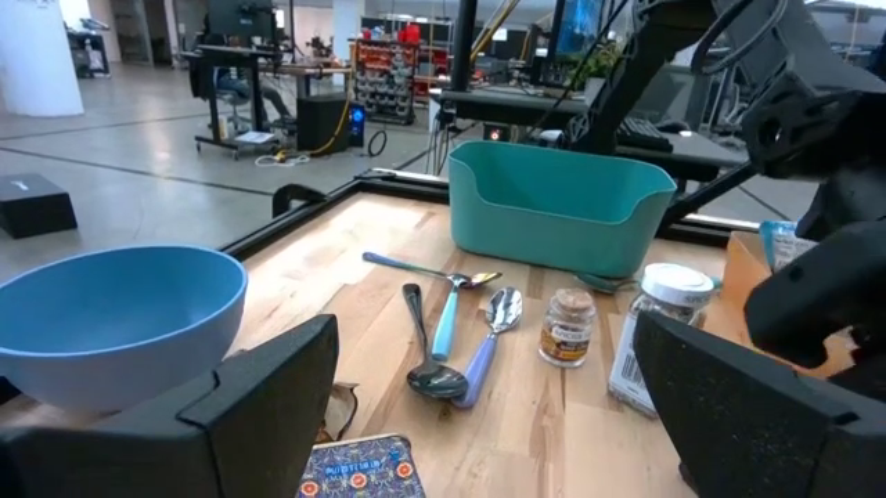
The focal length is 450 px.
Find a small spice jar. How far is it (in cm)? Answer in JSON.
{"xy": [568, 327], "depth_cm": 36.0}
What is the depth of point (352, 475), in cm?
21.2
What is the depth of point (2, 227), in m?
2.585
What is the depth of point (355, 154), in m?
4.824
